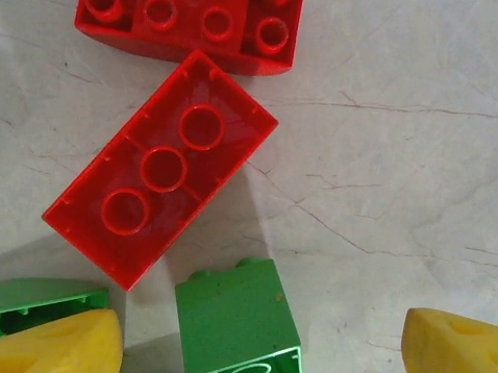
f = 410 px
Input: How much more forward travel do the fingers need to be level with the small green lego located at (240, 332)?
Output: About 0.014 meters.
Input: Give me the side offset to the small green lego located at (240, 332), measured from the fingertips.
Output: Left 0.006 meters.
Input: In camera terms, does the TCP go up or down to point at the small green lego located at (240, 332)?
Output: Down.
